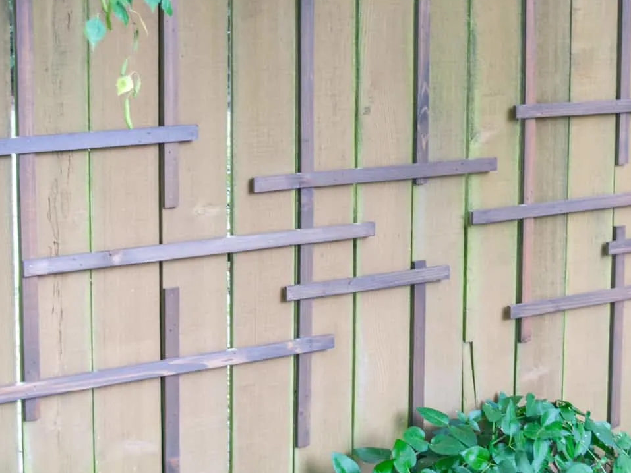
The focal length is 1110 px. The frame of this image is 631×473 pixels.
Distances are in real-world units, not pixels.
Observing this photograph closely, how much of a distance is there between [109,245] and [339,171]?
610 millimetres

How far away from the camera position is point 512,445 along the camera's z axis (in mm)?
2853

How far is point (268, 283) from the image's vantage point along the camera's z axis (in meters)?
2.70

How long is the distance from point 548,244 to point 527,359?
0.33 metres

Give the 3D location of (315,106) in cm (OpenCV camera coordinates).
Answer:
(0, -32, 272)

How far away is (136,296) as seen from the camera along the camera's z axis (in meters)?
2.53

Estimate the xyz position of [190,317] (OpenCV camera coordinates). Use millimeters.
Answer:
(-293, 190, 2600)

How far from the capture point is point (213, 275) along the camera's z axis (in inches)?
103

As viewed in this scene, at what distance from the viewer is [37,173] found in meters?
2.38

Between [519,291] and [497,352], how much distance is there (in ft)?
0.60

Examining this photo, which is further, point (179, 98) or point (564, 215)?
point (564, 215)

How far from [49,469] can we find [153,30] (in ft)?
3.28

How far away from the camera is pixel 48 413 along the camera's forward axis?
245 centimetres

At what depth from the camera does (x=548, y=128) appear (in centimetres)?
309

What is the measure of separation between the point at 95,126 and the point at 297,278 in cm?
63

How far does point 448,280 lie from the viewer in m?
2.98

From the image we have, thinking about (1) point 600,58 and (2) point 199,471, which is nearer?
(2) point 199,471

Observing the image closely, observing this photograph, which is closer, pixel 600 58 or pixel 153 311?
pixel 153 311

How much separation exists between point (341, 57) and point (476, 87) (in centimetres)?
42

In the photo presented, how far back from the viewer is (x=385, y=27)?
279cm

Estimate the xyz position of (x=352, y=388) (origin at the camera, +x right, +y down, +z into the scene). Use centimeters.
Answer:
(10, 39, 287)
